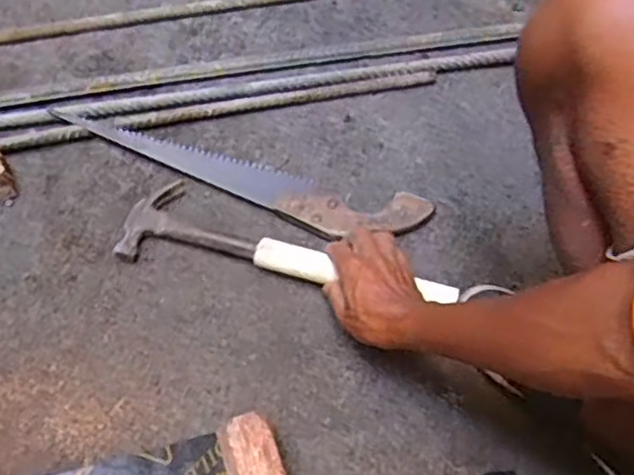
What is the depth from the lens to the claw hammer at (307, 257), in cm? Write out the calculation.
Edges: (111, 249), (458, 293)
Actual span across the line of sight ~ 37.5 cm
Span in pixels = sqrt((458 - 111)**2 + (293 - 249)**2) = 350 px
Focal length ~ 680 px
Depth = focal length * actual span / span in pixels = 680 * 37.5 / 350 = 72.9 cm
